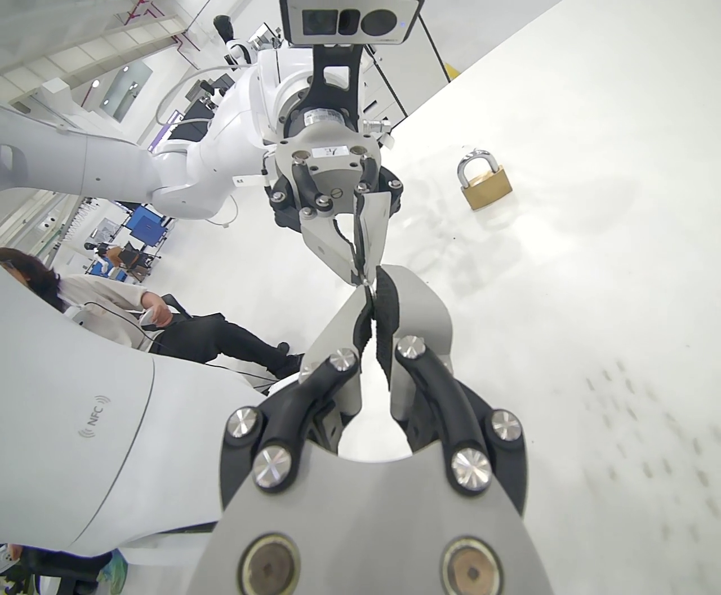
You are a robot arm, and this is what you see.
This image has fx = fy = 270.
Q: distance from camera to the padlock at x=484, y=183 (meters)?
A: 0.277 meters.
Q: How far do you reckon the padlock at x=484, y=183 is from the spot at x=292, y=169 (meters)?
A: 0.203 meters.
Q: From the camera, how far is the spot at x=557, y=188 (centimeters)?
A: 25.1 centimeters.
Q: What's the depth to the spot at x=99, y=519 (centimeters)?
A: 21.2 centimeters.
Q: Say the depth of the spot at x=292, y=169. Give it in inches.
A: 6.8 inches.
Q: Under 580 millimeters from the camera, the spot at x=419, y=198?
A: Yes.
